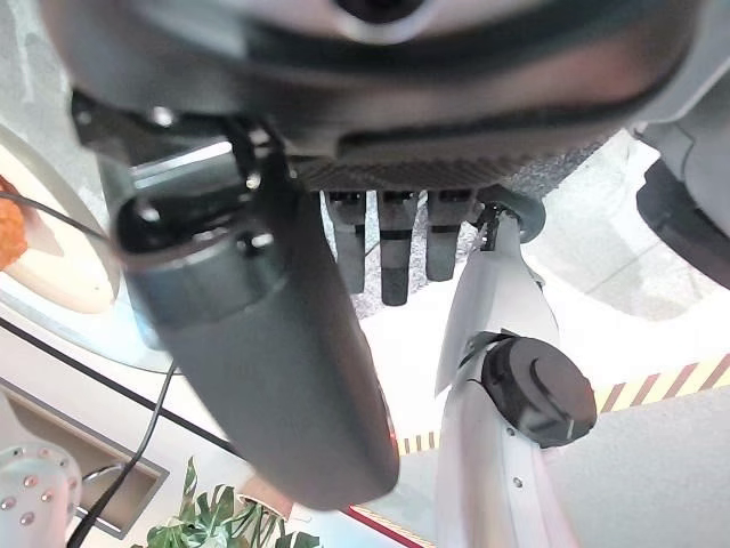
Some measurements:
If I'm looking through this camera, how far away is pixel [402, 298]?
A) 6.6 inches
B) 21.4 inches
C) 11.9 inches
A) 6.6 inches
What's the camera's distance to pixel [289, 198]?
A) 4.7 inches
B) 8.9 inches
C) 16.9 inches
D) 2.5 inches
D) 2.5 inches
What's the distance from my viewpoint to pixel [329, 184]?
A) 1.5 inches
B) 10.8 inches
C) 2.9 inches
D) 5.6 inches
C) 2.9 inches
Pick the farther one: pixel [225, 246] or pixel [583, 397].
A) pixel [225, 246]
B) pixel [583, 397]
B) pixel [583, 397]
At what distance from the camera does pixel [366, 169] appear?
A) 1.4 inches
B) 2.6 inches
B) 2.6 inches
